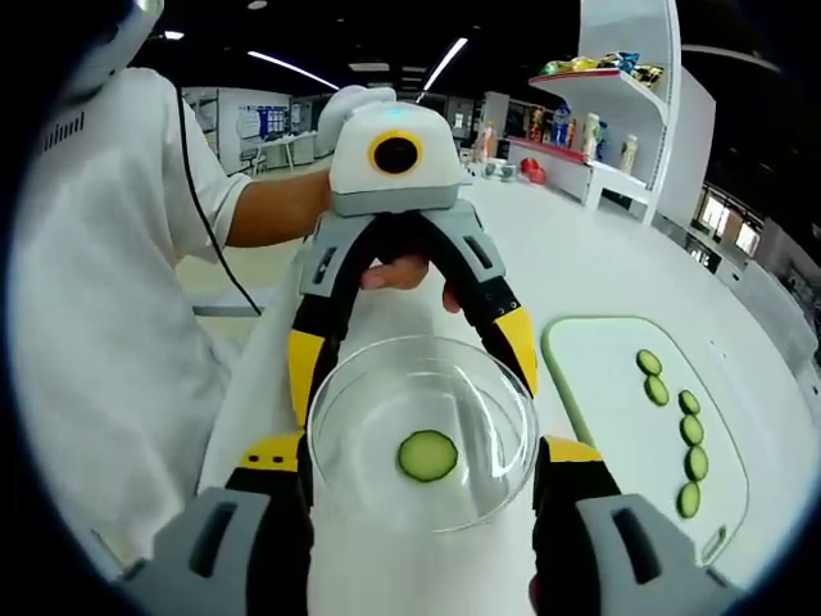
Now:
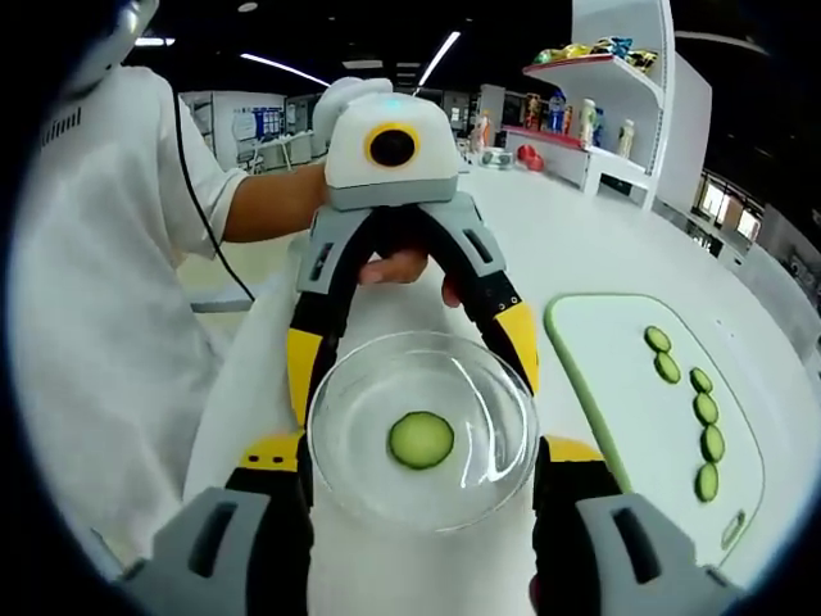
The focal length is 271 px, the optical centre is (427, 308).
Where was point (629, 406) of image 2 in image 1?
[617, 427]
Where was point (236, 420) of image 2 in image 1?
[249, 434]
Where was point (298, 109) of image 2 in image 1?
[303, 109]
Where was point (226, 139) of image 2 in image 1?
[230, 136]
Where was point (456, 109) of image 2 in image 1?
[459, 115]
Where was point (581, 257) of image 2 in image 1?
[580, 277]
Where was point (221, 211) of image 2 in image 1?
[225, 217]
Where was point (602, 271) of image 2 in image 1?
[599, 292]
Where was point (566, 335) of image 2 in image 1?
[561, 359]
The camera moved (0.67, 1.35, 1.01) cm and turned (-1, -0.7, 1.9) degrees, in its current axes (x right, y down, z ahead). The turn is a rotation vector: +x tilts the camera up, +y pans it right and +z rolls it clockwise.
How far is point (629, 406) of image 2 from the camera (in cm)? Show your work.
In image 1: (617, 427)
Lens distortion: too large to triangulate
Estimated depth ≈ 13.6 cm
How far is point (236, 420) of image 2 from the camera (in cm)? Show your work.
In image 1: (249, 434)
Lens distortion: too large to triangulate
Estimated depth ≈ 12.3 cm
